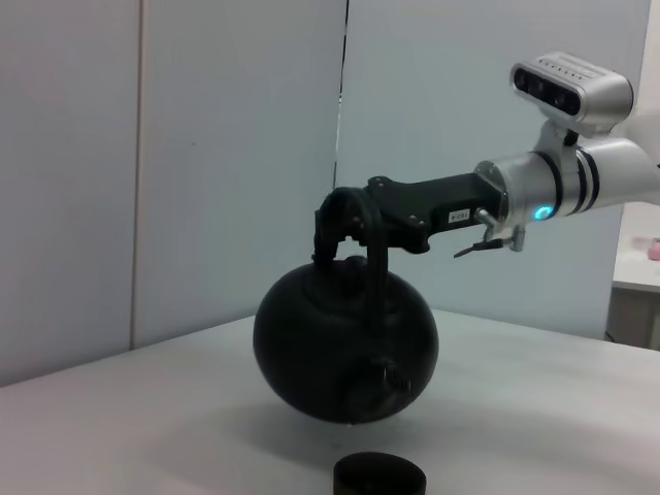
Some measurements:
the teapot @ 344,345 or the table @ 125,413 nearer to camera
The teapot is nearer.

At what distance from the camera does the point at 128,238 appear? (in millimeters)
It's about 615 mm away.

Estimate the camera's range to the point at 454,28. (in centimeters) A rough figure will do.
Estimated at 86 cm.

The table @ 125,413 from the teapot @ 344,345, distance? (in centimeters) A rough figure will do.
It comes to 20 cm.

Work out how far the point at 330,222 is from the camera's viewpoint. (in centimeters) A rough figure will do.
Estimated at 42 cm.

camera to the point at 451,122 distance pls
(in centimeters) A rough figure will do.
Close to 87 cm.

